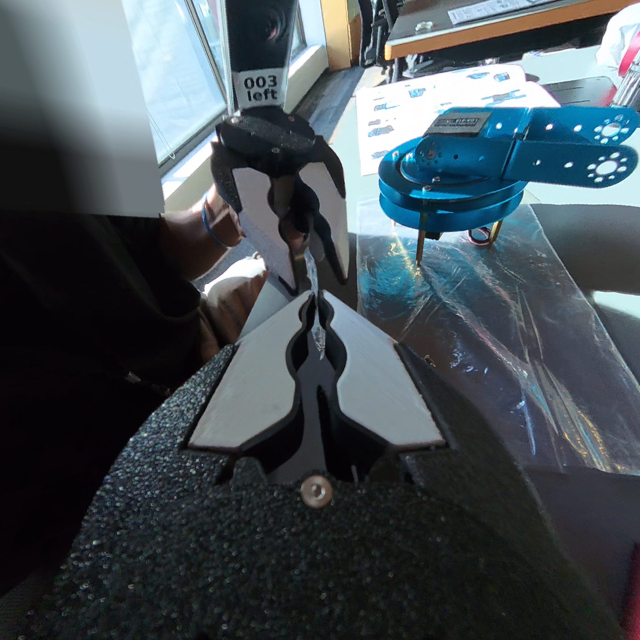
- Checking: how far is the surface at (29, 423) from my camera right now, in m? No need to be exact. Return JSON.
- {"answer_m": 0.21}
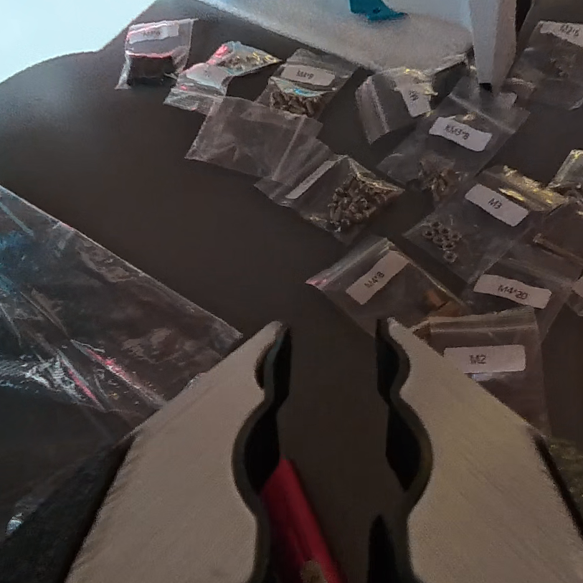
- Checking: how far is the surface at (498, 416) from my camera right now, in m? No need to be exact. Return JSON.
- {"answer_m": 0.09}
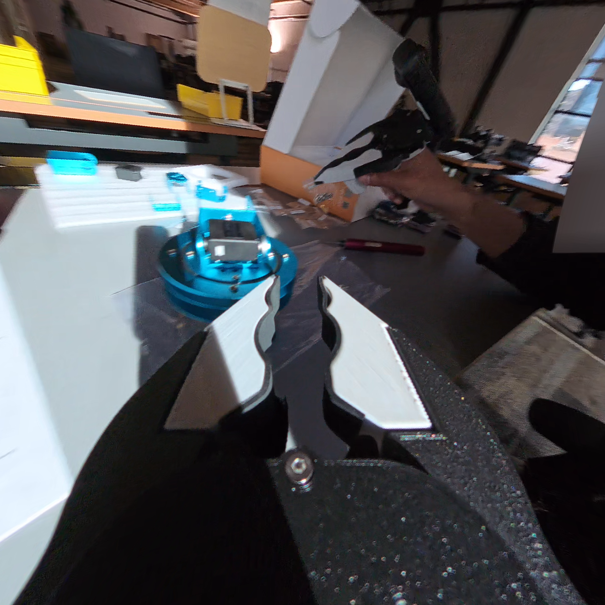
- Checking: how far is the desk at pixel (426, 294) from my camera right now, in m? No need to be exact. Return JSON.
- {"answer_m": 0.38}
